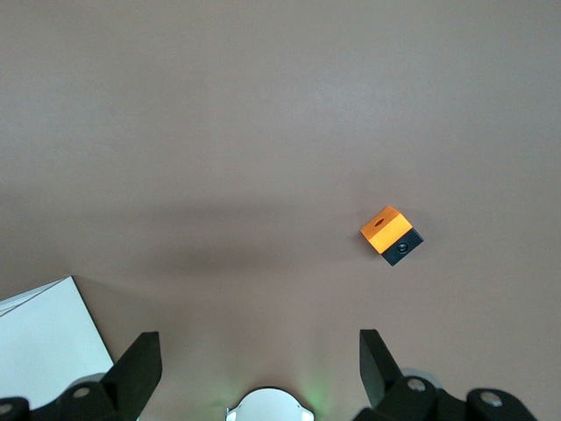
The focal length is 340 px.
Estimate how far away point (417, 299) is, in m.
0.67
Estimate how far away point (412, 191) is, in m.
0.62
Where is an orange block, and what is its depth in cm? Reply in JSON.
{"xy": [390, 225], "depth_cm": 56.5}
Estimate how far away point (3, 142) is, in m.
0.63
